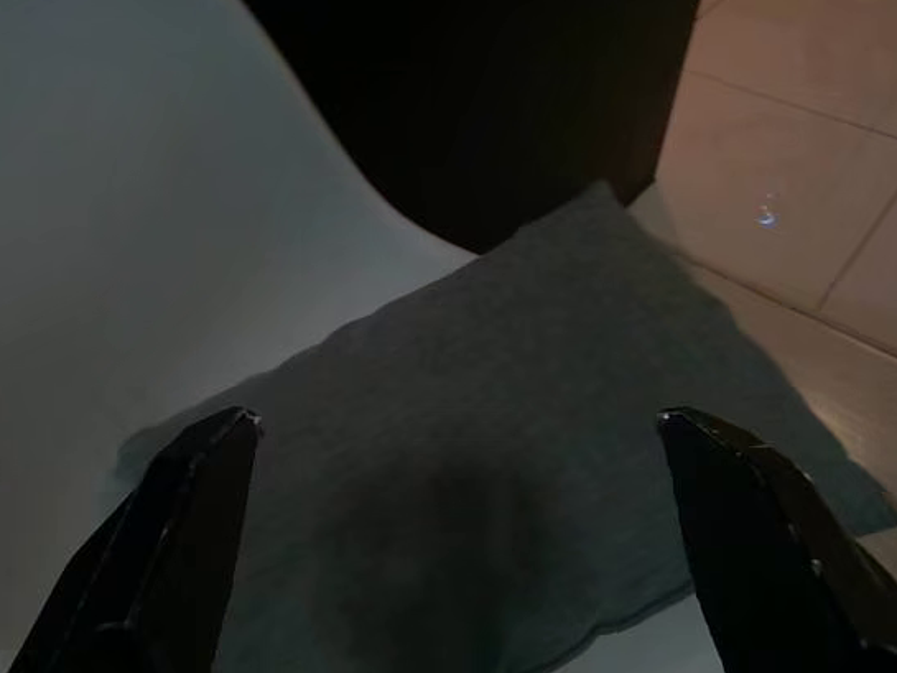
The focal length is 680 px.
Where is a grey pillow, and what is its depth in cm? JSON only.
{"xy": [463, 515], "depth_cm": 35.8}
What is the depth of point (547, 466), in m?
0.36
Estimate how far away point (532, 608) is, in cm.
34.9
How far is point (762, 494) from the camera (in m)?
0.08
